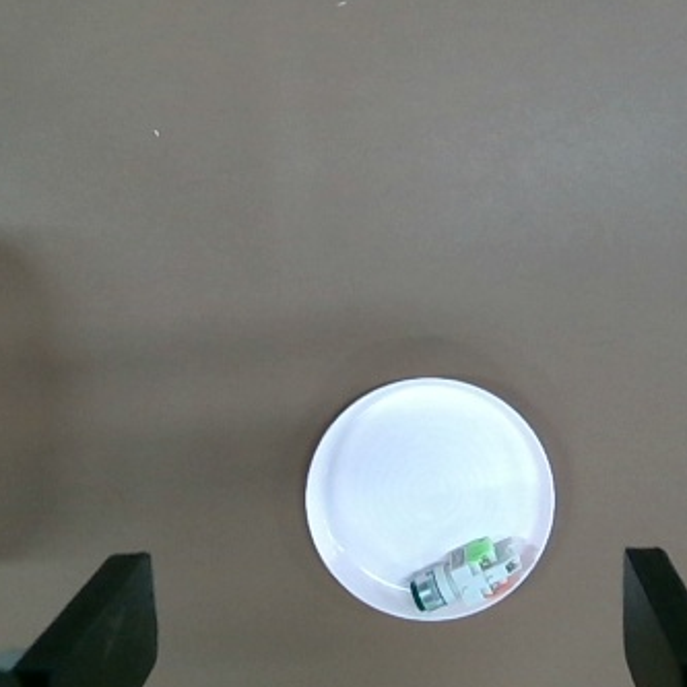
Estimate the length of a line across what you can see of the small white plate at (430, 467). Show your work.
True size ≈ 18.2 cm
Opposite edges: (344, 585), (516, 413)
Size in the image = √((516 − 344)² + (585 − 413)²) = 243 px
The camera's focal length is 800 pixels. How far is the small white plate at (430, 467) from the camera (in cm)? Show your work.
Distance = focal length × true size / size in the image = 800 × 18.2 / 243 = 59.9 cm
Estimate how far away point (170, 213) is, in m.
0.59
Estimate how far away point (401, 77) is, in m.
0.59
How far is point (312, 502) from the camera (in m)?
0.59
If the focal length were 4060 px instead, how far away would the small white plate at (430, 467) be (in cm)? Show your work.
Distance = focal length × true size / size in the image = 4060 × 18.2 / 243 = 304.1 cm
